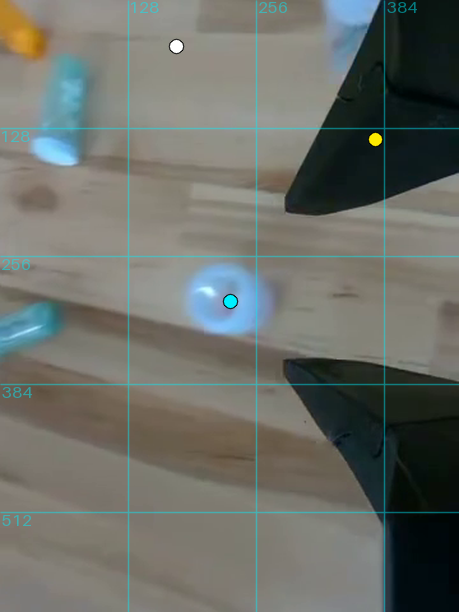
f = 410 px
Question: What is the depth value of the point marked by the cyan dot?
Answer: 18.4 cm

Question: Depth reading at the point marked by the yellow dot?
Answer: 7.3 cm

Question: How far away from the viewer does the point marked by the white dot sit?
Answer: 26.6 cm

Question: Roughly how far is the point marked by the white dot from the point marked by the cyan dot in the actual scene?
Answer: 18.6 cm

